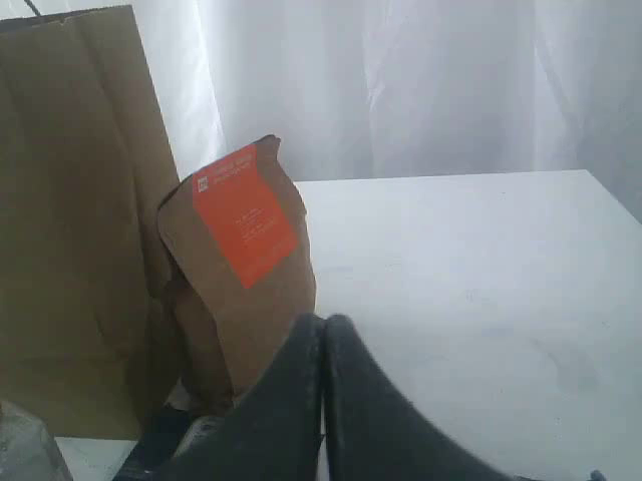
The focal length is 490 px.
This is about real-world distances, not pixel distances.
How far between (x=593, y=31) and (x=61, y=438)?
801 millimetres

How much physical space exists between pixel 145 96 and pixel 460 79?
0.551m

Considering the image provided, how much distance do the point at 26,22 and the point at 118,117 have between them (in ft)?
0.415

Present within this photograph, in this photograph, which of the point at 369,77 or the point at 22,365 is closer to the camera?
the point at 22,365

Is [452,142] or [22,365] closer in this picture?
[22,365]

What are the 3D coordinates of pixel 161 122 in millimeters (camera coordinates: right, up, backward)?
(-119, 72, -372)

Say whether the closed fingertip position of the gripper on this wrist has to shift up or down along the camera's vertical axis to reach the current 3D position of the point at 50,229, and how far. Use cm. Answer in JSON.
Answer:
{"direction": "up", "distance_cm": 2.7}

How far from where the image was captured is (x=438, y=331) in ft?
1.404

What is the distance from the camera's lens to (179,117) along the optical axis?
82.8cm

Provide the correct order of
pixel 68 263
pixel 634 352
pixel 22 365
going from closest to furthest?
pixel 68 263 → pixel 22 365 → pixel 634 352

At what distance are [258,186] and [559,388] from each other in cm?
26.2

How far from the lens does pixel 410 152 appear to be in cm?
82.1

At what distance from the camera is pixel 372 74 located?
2.522ft

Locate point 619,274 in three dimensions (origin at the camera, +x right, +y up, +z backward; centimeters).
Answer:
(28.7, -5.3, -47.8)

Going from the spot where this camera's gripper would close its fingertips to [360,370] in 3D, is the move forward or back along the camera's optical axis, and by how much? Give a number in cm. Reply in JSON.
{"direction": "back", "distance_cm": 3.1}

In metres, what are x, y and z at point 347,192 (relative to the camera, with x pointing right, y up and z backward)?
(0.040, 0.038, -0.717)

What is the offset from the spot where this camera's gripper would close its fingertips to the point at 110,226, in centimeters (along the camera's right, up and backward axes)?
(-12.7, 2.9, -17.9)

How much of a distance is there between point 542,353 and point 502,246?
17.3cm

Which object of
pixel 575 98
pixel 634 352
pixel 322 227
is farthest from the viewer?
pixel 575 98

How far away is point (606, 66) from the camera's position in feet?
2.402

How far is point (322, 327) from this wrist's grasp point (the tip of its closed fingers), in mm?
17

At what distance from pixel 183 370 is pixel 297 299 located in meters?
0.099

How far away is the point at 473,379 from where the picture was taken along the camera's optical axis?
375mm

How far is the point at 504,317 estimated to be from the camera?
438mm

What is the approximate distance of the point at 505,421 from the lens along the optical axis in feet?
1.113

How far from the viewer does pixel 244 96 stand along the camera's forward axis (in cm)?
79.9

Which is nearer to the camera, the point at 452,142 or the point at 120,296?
the point at 120,296
